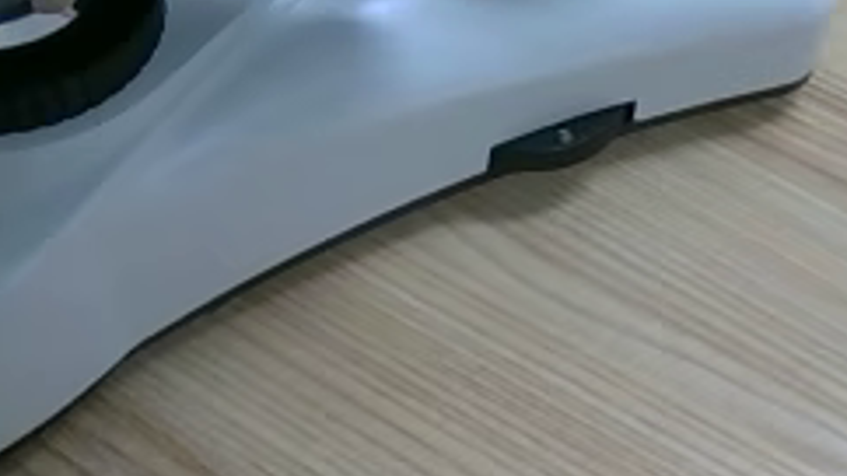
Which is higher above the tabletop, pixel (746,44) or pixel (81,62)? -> It's pixel (81,62).
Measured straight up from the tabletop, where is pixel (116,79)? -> Its height is 7.5cm.
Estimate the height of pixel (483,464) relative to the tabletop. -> Its height is 0.0cm.
